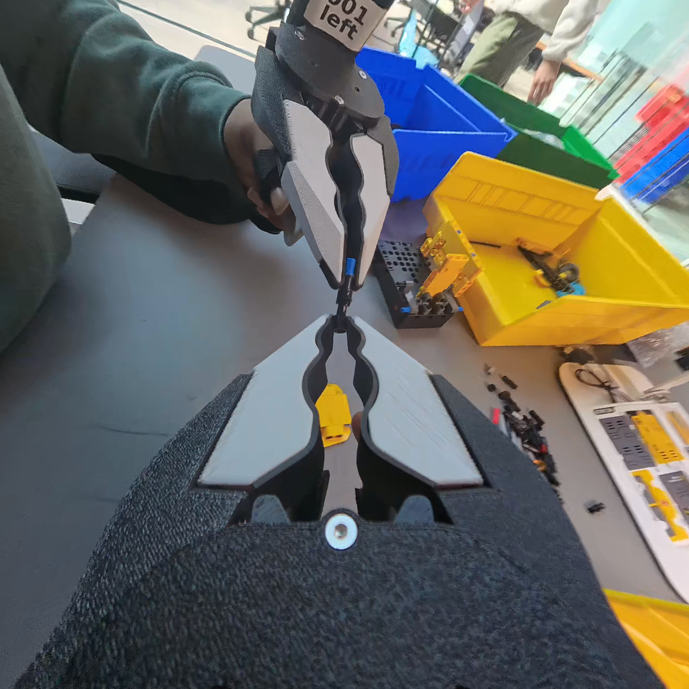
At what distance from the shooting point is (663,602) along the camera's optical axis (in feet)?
0.455

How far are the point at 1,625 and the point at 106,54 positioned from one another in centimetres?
36.5

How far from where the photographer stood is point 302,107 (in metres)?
0.156

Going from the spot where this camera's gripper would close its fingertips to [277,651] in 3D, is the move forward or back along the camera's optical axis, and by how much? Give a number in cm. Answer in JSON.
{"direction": "back", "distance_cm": 11.4}

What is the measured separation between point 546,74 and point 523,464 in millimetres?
1826

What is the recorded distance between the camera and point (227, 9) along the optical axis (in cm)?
248.8

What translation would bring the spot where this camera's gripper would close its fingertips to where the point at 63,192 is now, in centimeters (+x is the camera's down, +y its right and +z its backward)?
(-15.9, -32.1, -17.7)

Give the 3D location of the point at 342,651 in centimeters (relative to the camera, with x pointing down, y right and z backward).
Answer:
(4.2, 0.0, -3.9)

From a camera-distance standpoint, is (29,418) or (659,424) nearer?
(29,418)

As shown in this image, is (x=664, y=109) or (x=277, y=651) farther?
(x=664, y=109)

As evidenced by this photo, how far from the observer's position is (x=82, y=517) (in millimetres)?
153

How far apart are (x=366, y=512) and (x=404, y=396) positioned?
0.473 feet

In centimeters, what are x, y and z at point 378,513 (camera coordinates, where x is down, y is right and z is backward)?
(11.1, 2.2, -19.0)

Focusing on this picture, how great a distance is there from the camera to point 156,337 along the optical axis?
21.4cm

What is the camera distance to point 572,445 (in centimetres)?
28.7

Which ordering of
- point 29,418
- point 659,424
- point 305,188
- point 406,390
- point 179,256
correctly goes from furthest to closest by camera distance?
point 659,424 → point 179,256 → point 29,418 → point 305,188 → point 406,390

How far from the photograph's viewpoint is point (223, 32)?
7.397 ft

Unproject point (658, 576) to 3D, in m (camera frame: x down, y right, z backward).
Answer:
(0.193, 0.261, -0.241)

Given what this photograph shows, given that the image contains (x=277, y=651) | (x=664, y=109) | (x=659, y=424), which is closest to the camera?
(x=277, y=651)

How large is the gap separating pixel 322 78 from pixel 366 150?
0.045 metres

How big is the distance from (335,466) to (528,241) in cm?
44.5

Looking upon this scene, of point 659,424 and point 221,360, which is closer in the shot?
point 221,360

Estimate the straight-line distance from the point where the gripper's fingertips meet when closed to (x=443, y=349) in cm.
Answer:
18.1

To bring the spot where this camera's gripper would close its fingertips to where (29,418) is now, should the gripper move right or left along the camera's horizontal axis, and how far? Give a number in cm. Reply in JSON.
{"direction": "left", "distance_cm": 18.2}

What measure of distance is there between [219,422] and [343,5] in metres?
0.227

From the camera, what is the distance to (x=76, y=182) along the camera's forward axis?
0.329 meters

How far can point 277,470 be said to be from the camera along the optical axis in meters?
0.065
